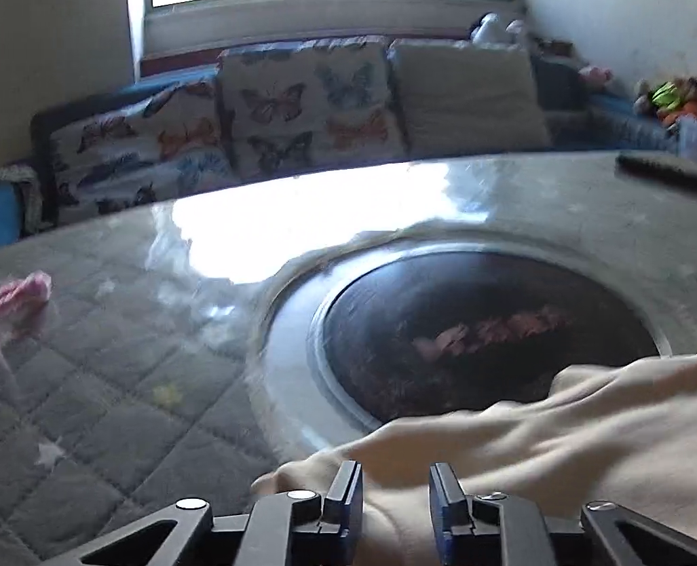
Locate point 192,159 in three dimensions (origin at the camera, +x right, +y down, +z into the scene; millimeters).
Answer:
(-518, -416, 1586)

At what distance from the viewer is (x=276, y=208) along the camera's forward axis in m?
0.51

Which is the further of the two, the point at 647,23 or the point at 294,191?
the point at 647,23

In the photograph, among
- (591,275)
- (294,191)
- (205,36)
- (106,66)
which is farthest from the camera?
(205,36)

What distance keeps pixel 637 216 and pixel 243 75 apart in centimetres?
150.7

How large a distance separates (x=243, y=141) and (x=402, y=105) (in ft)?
1.99

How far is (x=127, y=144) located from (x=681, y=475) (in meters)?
1.74

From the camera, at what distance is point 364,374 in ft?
0.94

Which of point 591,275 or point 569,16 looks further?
point 569,16

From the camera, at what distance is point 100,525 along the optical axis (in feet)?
0.64

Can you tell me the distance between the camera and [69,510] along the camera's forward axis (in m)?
0.20

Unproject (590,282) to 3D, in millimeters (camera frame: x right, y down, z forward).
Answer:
(189, -4, 365)

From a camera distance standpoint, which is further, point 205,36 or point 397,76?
point 205,36

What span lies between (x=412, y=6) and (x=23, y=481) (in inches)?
109.81

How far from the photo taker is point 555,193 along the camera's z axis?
53.4 cm

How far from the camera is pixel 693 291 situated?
1.132 feet

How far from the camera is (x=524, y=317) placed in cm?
32.7

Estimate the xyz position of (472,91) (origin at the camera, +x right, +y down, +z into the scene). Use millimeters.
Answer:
(462, -762, 1836)

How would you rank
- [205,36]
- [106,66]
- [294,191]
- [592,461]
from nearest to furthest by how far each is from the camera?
[592,461] < [294,191] < [106,66] < [205,36]

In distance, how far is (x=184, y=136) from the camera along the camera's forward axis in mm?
1617

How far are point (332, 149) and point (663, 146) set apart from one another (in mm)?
1252

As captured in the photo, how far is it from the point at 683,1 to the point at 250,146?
1.86 m

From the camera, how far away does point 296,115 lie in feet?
5.58
